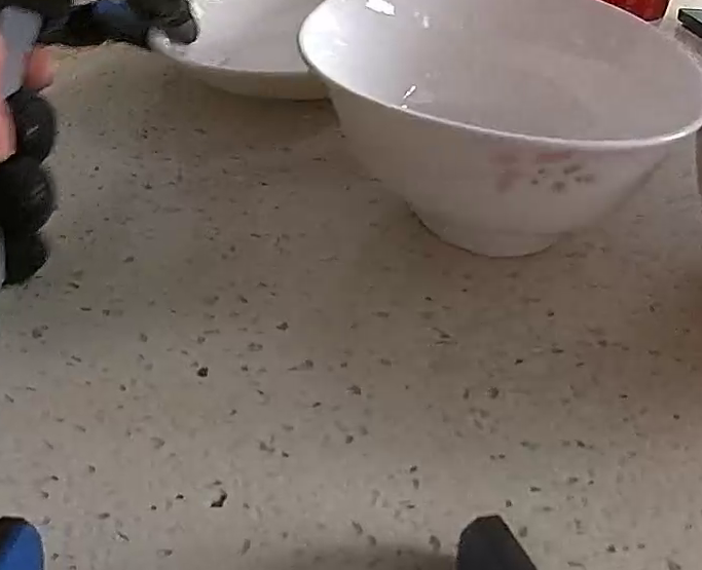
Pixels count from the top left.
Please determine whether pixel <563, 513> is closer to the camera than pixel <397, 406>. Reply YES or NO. YES
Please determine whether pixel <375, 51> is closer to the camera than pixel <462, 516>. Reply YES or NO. NO
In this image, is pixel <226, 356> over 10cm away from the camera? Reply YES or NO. YES
